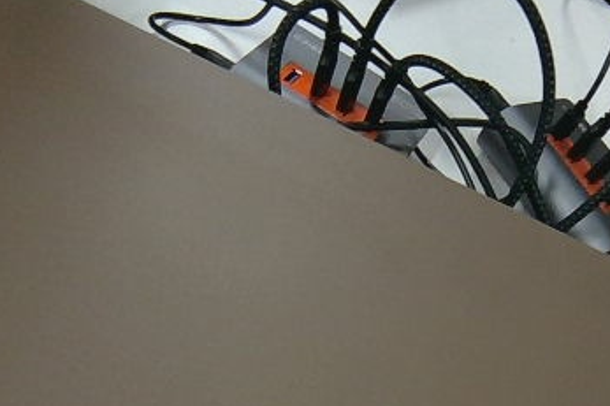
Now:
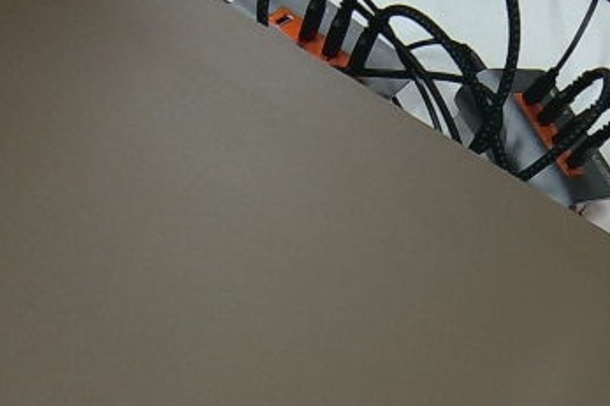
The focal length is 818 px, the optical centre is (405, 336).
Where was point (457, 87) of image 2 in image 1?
[482, 129]
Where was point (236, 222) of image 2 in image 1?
[273, 320]
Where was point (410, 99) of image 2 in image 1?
[432, 146]
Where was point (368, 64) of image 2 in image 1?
[386, 116]
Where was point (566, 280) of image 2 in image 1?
out of view
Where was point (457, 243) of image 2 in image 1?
[509, 314]
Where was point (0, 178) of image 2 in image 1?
[15, 302]
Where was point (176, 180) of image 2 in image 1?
[204, 280]
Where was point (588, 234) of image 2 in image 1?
out of view
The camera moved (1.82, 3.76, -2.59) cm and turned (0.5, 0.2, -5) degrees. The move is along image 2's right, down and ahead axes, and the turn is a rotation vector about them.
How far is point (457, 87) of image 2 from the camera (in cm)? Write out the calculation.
Match in image 1: (482, 129)
Lens distortion: small
Corrected for the turn = (482, 129) rotated by (-0.5, -0.2, 5) degrees = (496, 144)
Parallax in y = 144 − 87 = 57 px
Pixels from centre = 144 − 336 = -192 px
Depth = (focal length × move down − pixels from centre × move ahead) / parallax = (818 × 3.76 − (-192) × (-2.59)) / 57 = (3075.68 − 497.28) / 57 = 2578.4 / 57 = 45.2 cm
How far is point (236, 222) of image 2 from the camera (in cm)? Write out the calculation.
Match in image 1: (273, 320)
Lens distortion: small
Corrected for the turn = (273, 320) rotated by (-0.5, -0.2, 5) degrees = (272, 316)
Parallax in y = 316 − 222 = 94 px
Pixels from centre = 316 − 336 = -20 px
Depth = (focal length × move down − pixels from centre × move ahead) / parallax = (818 × 3.76 − (-20) × (-2.59)) / 94 = (3075.68 − 51.8) / 94 = 3023.88 / 94 = 32.2 cm
